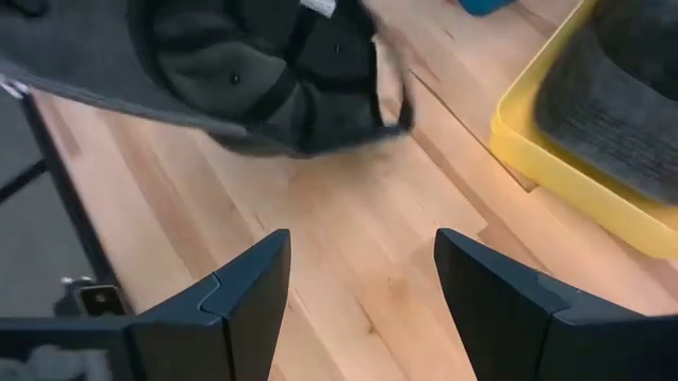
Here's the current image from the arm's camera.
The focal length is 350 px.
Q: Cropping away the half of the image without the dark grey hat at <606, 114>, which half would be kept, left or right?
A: right
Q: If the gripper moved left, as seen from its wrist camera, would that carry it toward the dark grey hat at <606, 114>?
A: no
